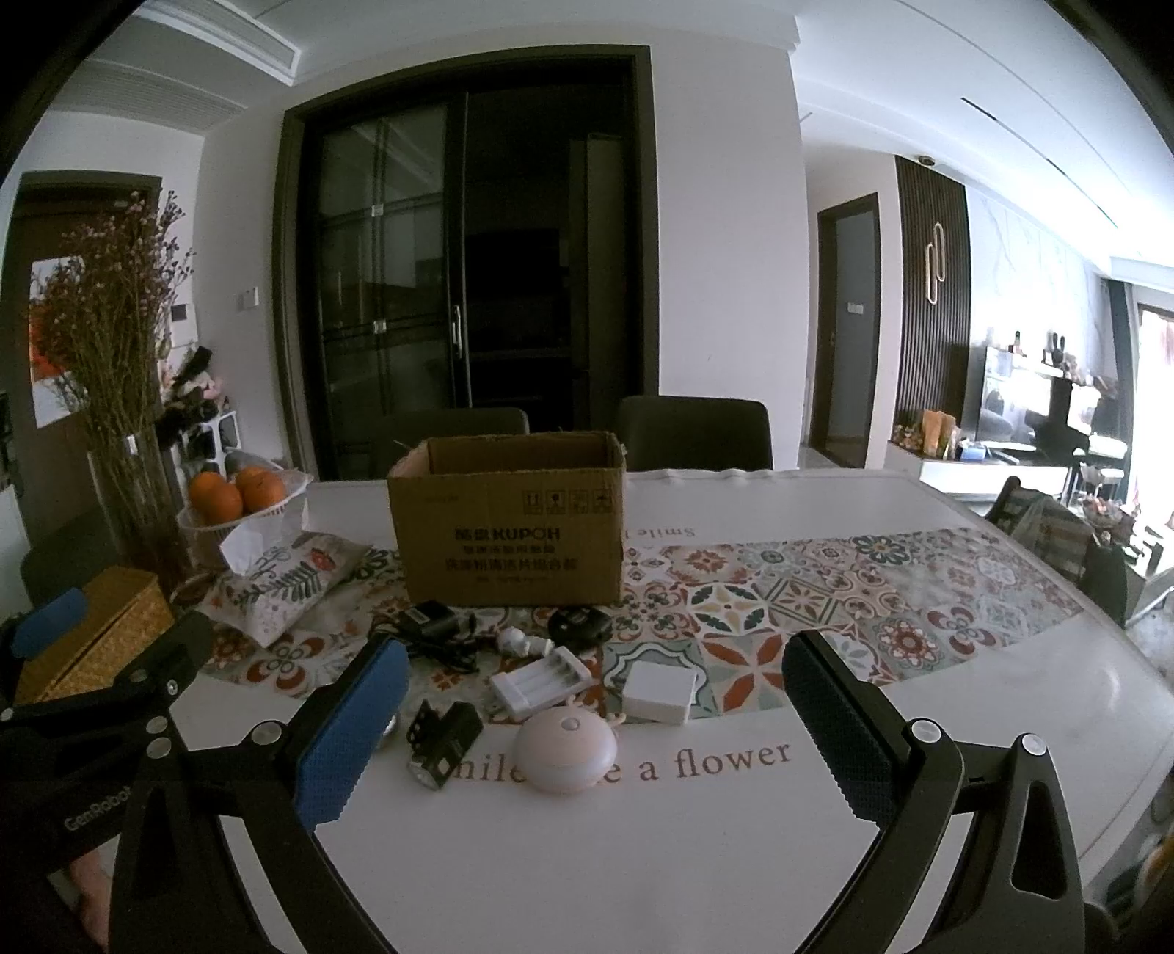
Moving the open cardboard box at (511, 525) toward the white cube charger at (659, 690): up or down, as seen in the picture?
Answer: down
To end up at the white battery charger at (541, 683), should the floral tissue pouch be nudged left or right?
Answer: right
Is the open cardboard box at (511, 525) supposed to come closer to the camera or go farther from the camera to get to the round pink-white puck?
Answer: closer
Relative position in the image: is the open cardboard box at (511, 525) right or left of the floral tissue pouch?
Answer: right
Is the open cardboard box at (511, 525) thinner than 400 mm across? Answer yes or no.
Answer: yes
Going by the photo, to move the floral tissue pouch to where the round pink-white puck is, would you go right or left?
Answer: right
